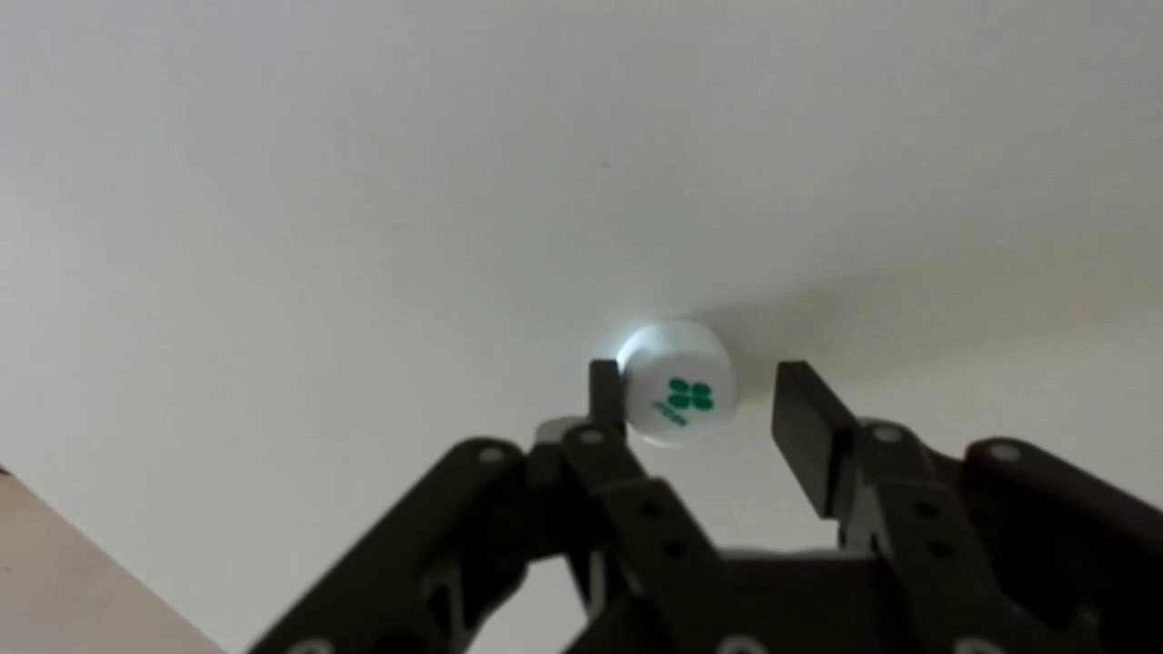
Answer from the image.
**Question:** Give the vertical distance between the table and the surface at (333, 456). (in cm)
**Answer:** 0.0 cm.

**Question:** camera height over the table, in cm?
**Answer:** 15.5 cm.

